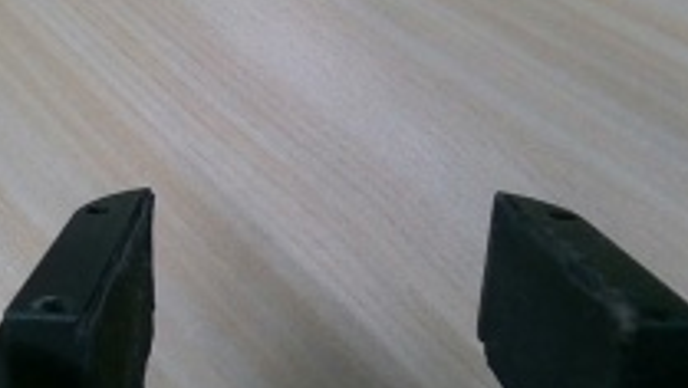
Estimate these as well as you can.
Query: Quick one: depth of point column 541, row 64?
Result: 152 mm
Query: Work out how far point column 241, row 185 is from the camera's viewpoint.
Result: 144 mm
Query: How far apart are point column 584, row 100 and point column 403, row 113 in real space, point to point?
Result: 35 mm
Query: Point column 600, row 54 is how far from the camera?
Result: 153 mm
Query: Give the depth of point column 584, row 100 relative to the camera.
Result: 149 mm
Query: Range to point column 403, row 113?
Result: 149 mm
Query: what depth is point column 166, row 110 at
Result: 151 mm
